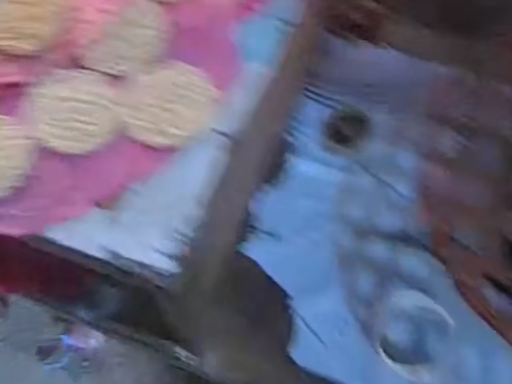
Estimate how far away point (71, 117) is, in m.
0.524
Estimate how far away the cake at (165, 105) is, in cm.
52.8
